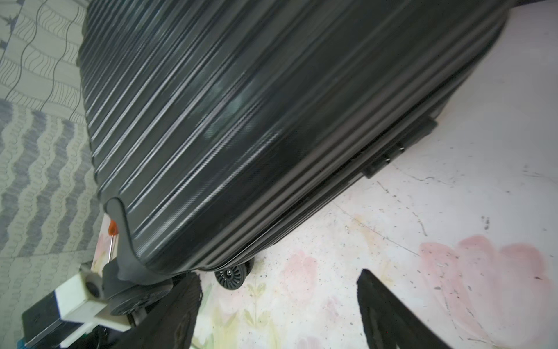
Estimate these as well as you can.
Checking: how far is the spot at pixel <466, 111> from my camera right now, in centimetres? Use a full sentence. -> The camera is separated from the spot at pixel <466, 111> by 23.9 centimetres.
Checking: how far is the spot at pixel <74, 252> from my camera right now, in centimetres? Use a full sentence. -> The camera is separated from the spot at pixel <74, 252> by 59.4 centimetres.
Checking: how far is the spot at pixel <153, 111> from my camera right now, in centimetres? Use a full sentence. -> The camera is separated from the spot at pixel <153, 111> by 15.5 centimetres.
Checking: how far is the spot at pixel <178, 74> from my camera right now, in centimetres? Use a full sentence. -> The camera is separated from the spot at pixel <178, 74> by 14.9 centimetres.
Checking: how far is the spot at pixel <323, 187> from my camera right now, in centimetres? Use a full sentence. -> The camera is separated from the spot at pixel <323, 187> by 17.5 centimetres.
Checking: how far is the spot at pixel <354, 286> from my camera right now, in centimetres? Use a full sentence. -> The camera is separated from the spot at pixel <354, 286> by 26.0 centimetres.
